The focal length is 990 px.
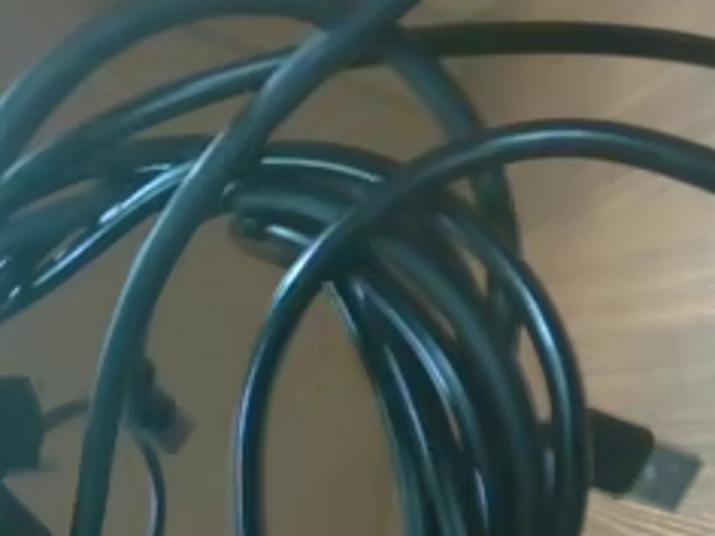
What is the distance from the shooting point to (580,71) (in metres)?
0.845

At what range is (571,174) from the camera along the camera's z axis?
2.689 feet

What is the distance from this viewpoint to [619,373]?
26.88 inches

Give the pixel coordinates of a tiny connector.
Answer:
(649,467)

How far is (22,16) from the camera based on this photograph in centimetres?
97.0

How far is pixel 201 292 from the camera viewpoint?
0.968 meters

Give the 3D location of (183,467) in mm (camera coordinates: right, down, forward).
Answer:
(-163, 191, 941)

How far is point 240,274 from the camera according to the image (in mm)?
979

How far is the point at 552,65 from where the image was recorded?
89.8cm

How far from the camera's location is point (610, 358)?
0.700m
